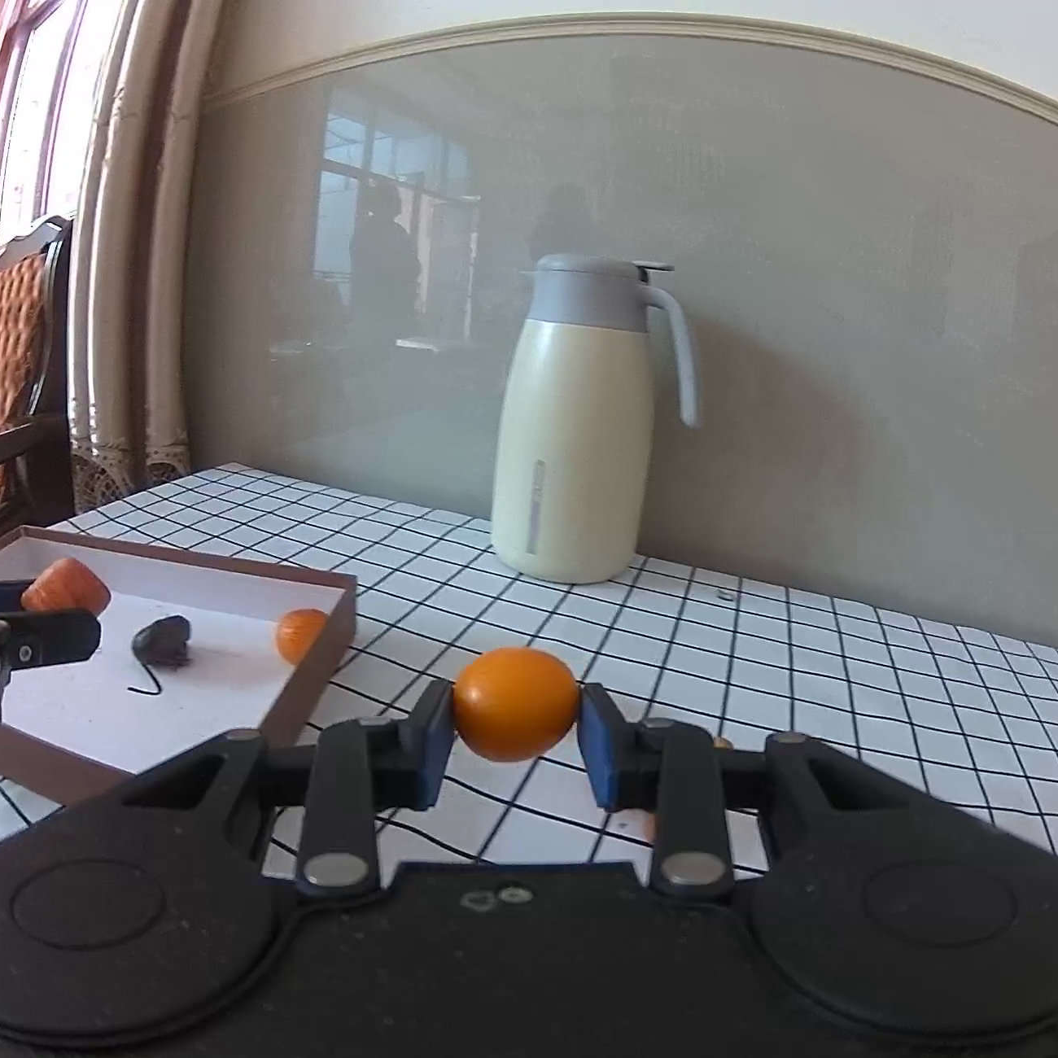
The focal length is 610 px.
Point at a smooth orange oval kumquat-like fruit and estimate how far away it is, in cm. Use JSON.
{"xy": [515, 699], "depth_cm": 13.4}
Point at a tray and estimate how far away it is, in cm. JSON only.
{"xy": [72, 732], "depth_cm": 27.2}
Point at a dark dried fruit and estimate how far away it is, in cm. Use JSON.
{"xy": [158, 644], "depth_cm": 33.7}
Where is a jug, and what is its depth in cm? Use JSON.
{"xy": [579, 395], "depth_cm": 47.0}
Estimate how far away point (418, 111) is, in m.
0.56
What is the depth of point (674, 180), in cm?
49.6
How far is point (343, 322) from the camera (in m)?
0.68
